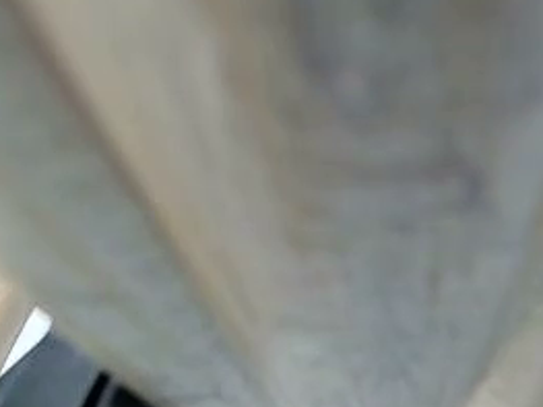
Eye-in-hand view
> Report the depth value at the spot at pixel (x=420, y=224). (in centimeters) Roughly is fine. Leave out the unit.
5
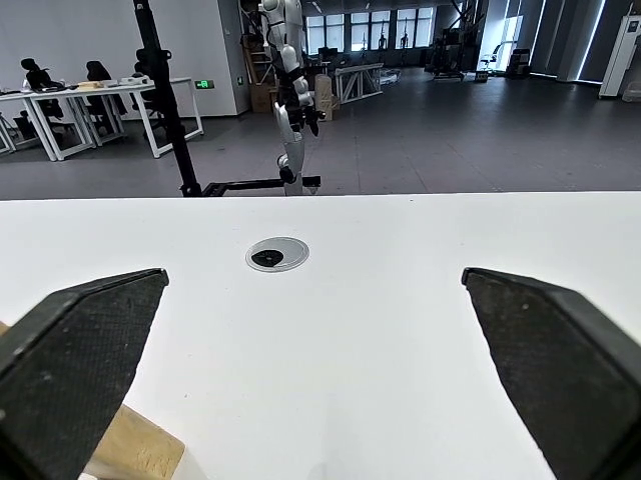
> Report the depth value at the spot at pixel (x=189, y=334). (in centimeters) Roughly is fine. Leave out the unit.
21
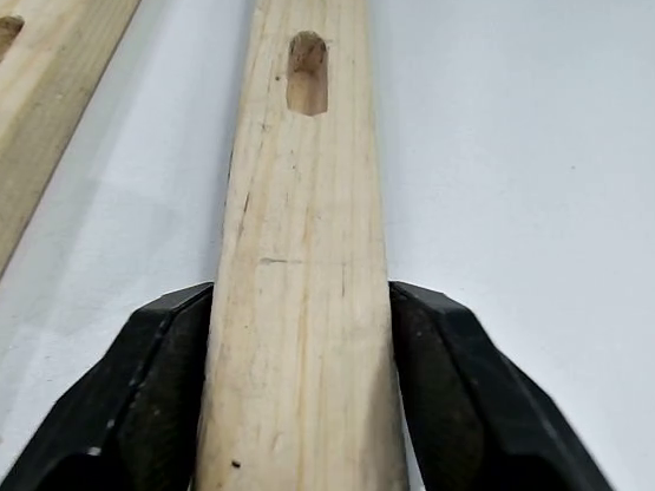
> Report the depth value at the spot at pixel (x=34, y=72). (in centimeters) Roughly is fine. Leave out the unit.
10
